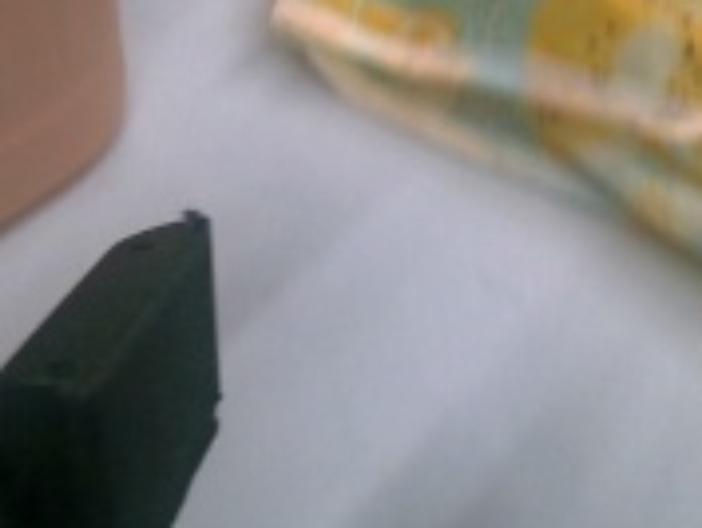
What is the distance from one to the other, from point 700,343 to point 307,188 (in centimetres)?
8.6

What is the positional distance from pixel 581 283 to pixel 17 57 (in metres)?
0.11

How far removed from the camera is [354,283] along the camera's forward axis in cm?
17.1

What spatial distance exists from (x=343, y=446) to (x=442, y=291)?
0.04m

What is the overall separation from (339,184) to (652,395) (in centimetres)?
7.6

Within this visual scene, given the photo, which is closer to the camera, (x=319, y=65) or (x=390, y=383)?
(x=390, y=383)

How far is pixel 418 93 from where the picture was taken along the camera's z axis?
19.5 centimetres

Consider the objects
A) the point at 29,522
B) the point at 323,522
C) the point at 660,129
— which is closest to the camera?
the point at 29,522

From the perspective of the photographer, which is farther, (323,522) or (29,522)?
(323,522)

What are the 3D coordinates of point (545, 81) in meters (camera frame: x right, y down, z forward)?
(0.043, -0.040, 0.187)

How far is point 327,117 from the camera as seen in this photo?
19.4cm

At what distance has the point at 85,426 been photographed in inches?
2.61

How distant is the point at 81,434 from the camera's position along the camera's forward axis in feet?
0.22

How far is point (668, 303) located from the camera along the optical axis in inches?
6.77

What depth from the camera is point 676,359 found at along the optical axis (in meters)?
0.17

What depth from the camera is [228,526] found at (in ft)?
0.47

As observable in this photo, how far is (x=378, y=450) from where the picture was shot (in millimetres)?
153

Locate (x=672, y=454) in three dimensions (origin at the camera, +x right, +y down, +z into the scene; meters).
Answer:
(0.059, 0.035, 0.155)

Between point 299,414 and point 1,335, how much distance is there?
0.184 feet

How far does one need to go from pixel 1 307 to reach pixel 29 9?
0.185ft

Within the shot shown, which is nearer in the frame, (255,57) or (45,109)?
(45,109)

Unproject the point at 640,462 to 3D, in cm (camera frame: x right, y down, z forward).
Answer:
(5.2, 3.6, 15.4)

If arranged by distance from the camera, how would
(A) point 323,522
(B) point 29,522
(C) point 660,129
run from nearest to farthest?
(B) point 29,522
(A) point 323,522
(C) point 660,129
